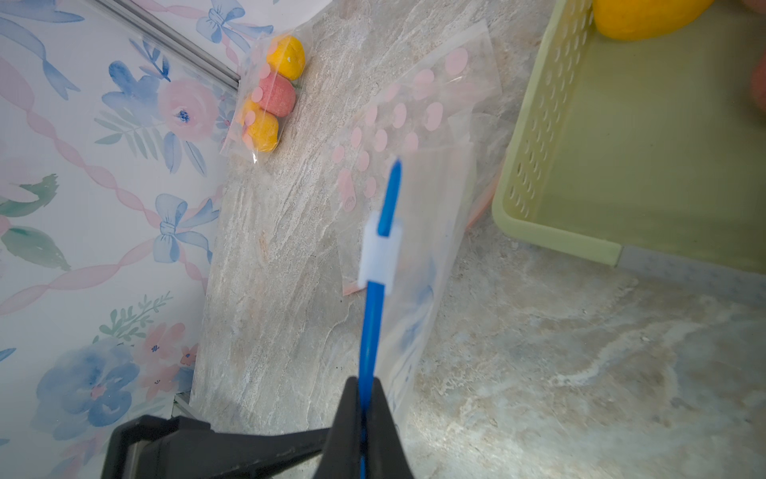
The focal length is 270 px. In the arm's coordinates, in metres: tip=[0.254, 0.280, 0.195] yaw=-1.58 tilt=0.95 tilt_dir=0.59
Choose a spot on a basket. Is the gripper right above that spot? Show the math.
Basket: pixel (631, 185)
Spot straight below the gripper: (497, 351)
Error right in the image ≈ 0.106 m
Error up in the image ≈ 0.113 m
Image right, in the arm's axes = (cos(yaw), sin(yaw)) = (cos(-1.58), sin(-1.58)) = (-0.009, -1.000)
Image up, in the arm's axes = (-sin(yaw), cos(yaw)) = (1.000, -0.009)
Move = error right · image right + error up · image up = 0.106 · (-0.009, -1.000) + 0.113 · (1.000, -0.009) = (0.112, -0.107) m
New position = tip + move = (0.254, 0.280) + (0.112, -0.107) = (0.366, 0.173) m
Length of the move = √(0.112² + (-0.107)²) = 0.155 m
Lined up (within 0.02 m)? 0.155 ≥ 0.02, so no
